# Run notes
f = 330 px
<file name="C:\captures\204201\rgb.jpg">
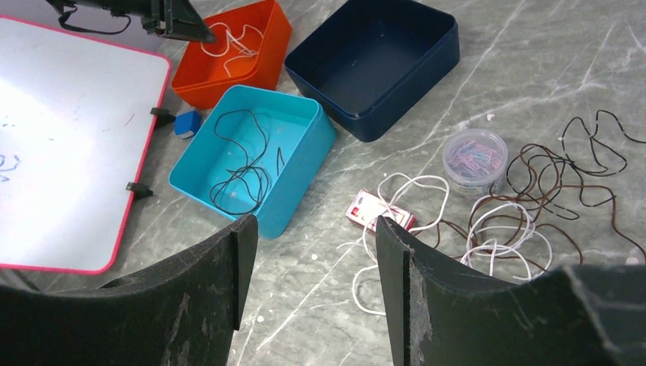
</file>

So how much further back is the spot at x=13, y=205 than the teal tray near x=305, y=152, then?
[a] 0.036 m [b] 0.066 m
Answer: b
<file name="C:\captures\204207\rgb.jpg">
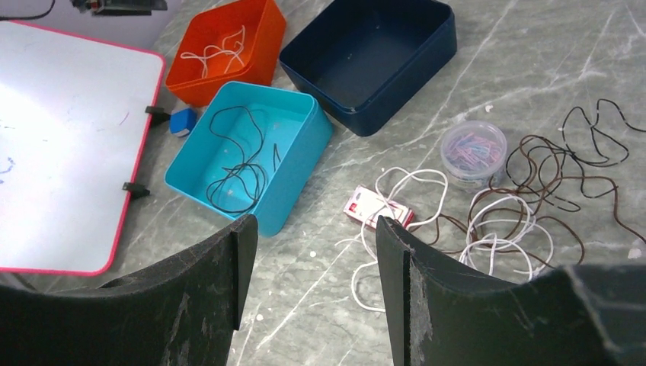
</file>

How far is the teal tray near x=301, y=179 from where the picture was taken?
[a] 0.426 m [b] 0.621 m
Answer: a
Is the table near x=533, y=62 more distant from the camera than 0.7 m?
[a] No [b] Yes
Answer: a
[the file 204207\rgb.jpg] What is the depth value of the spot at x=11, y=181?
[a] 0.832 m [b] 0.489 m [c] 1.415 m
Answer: b
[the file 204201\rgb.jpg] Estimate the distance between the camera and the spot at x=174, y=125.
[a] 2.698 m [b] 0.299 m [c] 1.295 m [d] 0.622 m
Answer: d
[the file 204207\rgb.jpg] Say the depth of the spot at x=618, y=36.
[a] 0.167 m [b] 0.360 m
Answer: b
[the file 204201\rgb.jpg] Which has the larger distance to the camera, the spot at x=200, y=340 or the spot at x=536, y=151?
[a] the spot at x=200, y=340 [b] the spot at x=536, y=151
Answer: b
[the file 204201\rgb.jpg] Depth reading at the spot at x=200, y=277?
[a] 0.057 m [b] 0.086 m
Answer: b
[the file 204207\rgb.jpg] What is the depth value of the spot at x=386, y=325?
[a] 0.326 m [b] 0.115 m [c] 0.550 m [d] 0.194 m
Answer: a
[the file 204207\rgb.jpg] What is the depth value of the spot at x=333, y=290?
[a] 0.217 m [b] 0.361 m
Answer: b
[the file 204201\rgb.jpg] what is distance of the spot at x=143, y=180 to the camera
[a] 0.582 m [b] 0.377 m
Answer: a
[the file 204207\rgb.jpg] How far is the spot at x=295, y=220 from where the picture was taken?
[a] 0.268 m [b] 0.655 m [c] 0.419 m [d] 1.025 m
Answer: c
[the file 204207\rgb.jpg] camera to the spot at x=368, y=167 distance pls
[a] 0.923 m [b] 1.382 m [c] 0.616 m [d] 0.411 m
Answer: d
